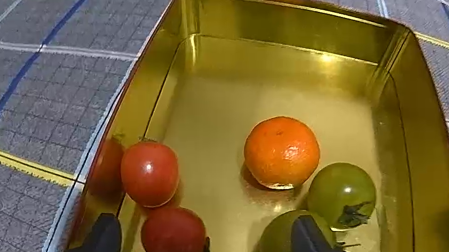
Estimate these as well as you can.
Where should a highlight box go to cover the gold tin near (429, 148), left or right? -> right
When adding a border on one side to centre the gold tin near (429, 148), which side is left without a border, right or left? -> left
